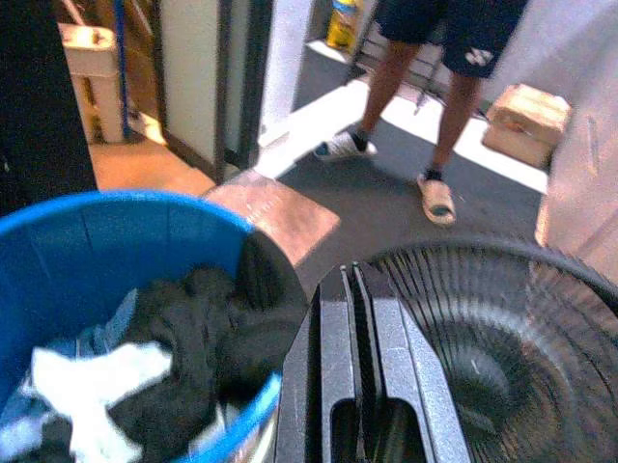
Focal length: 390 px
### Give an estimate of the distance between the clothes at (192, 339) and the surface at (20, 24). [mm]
340 mm

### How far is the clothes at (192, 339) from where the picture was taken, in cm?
35.5 cm

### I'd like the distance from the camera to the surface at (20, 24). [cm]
37.5 cm

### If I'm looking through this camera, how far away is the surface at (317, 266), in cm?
104.8 cm

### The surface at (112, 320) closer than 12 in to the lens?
no

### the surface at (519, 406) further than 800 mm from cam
no

